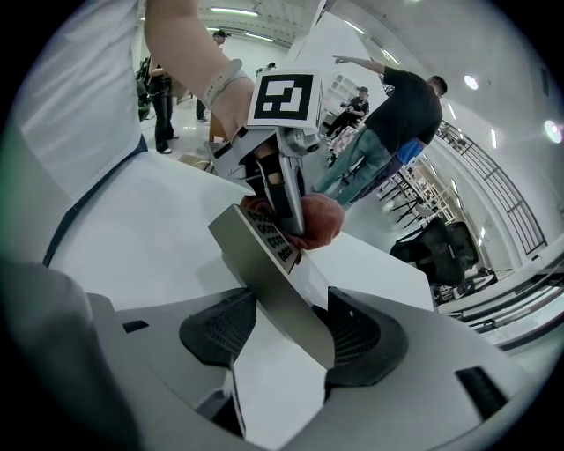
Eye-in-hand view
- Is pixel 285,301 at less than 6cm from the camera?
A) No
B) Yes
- A
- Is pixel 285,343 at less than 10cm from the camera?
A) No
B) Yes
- A
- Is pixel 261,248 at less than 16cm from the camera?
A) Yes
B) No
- A
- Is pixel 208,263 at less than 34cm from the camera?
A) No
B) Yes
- B
